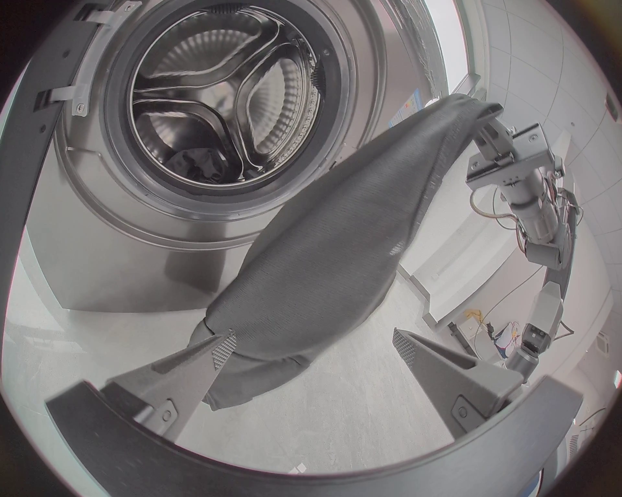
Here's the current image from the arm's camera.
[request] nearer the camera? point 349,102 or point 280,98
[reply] Point 349,102, it seems.
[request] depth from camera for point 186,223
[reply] 8.9 inches or so.
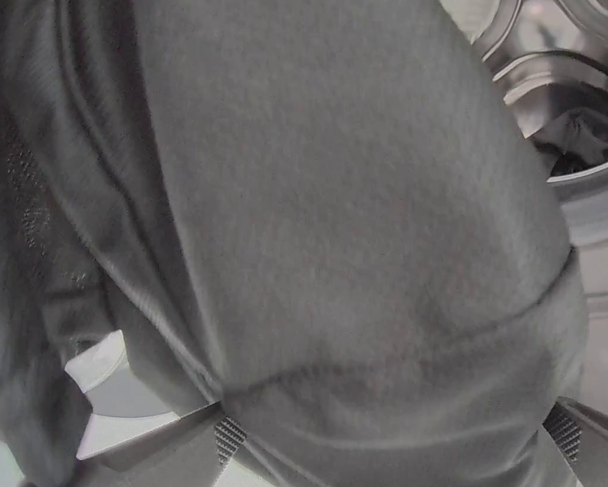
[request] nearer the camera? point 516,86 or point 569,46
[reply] Point 569,46, it seems.
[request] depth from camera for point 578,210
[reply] 5.5 inches or so.
